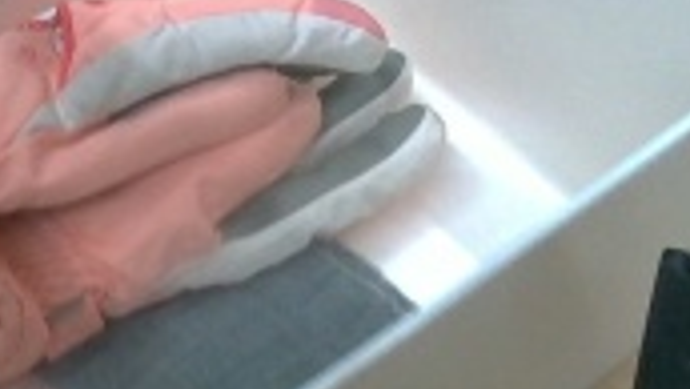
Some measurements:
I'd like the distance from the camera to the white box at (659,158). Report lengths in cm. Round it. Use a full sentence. Looking through the camera, the white box at (659,158) is about 17 centimetres away.
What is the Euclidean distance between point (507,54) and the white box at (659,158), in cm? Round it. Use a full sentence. The Euclidean distance from point (507,54) to the white box at (659,158) measures 16 centimetres.
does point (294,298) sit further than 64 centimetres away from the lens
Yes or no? No.
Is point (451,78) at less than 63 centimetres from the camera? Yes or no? Yes.
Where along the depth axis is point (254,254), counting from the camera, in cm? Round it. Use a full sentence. In this image, the depth of point (254,254) is roughly 29 centimetres.
